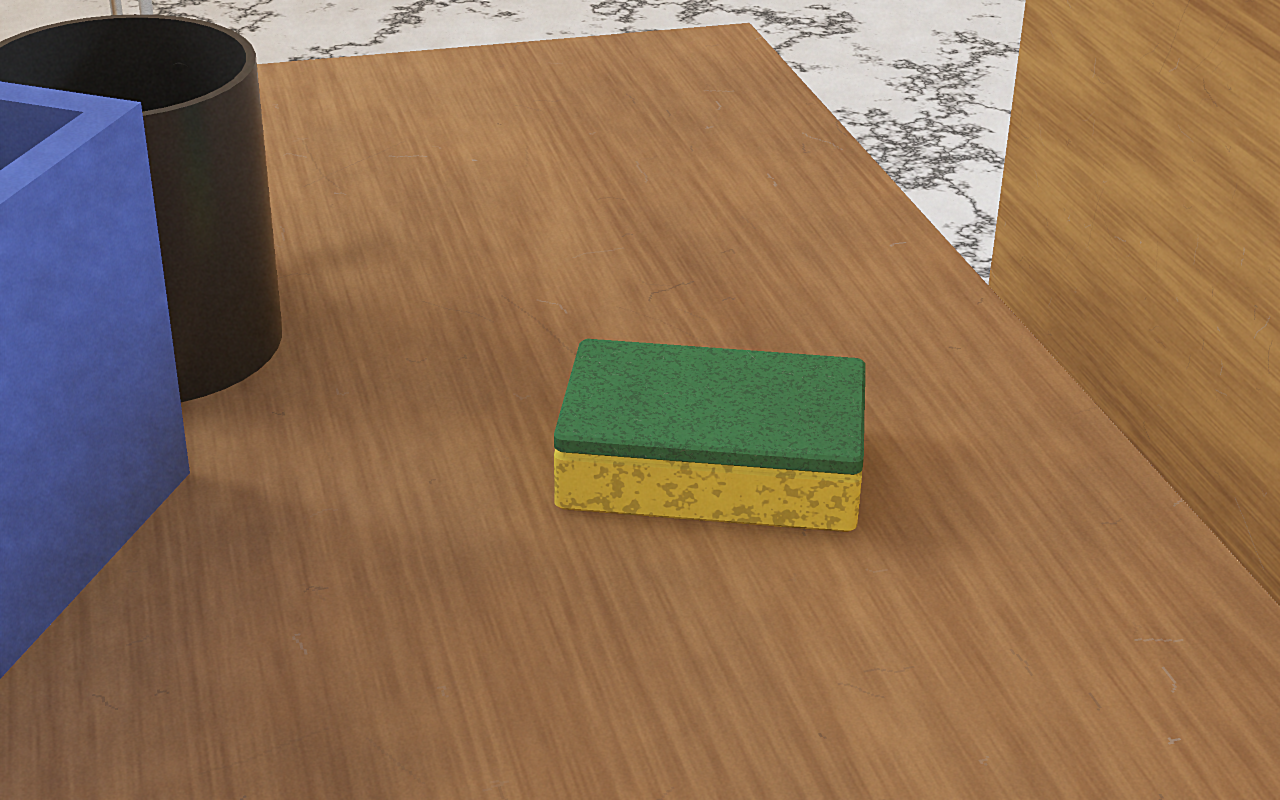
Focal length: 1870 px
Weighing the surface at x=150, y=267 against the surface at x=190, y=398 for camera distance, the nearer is the surface at x=150, y=267.
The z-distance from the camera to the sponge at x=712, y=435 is 538 mm.
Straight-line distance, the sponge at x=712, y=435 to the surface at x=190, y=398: 176 mm.
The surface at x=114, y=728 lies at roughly 468 mm from the camera.
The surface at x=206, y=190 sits 570 mm from the camera.
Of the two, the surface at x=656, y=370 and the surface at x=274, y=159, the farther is the surface at x=274, y=159.
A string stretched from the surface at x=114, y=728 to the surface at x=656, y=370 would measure 192 mm.
